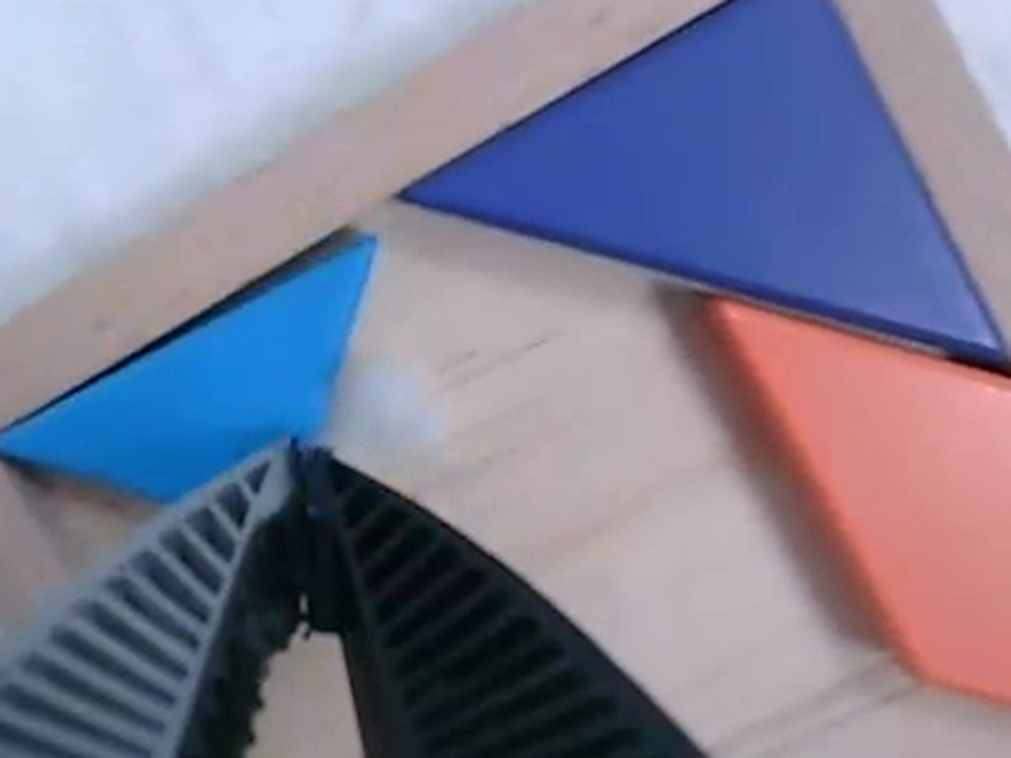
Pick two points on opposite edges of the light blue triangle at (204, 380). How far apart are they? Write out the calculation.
Real size ≈ 1.5 cm
Edge pixels: (177, 333), (248, 454)
Size in the image = sqrt((248 - 177)^2 + (454 - 333)^2) = 140 px
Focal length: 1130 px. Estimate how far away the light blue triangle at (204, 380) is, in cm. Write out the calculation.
Depth = focal length * real size / size in the image = 1130 * 1.5 / 140 = 12.1 cm
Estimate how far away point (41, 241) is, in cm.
12.6
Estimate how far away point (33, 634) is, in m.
0.096
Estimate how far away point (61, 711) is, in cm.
8.9
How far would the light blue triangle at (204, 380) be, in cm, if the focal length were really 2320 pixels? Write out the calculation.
Depth = focal length * real size / size in the image = 2320 * 1.5 / 140 = 24.9 cm
